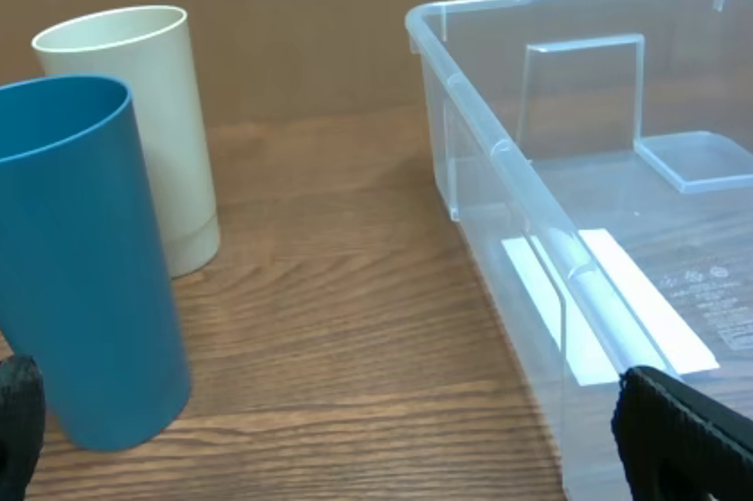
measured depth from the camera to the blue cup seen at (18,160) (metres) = 0.200
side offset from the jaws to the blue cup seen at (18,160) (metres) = left: 0.109
